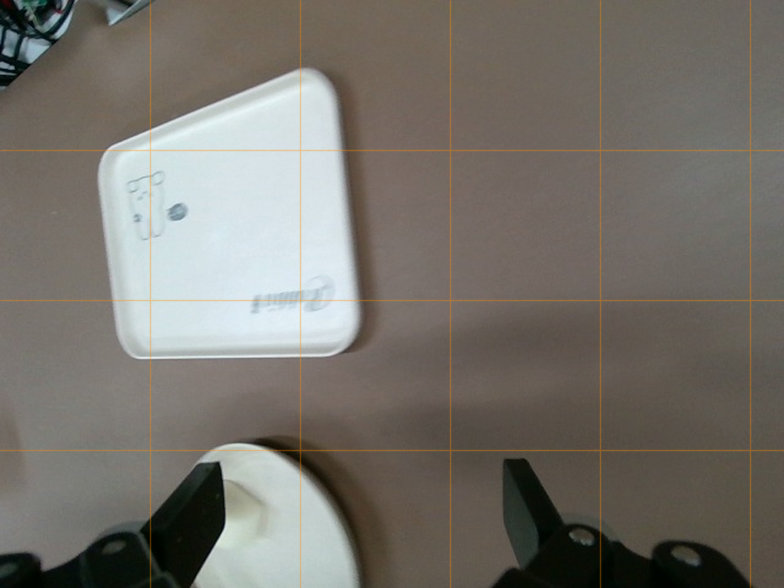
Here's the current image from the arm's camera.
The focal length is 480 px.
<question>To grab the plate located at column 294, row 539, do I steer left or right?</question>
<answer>Should be left.</answer>
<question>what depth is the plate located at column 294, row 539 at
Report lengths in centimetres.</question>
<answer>It's 40.8 centimetres away.</answer>
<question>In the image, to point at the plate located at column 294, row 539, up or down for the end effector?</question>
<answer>In the picture, down.</answer>
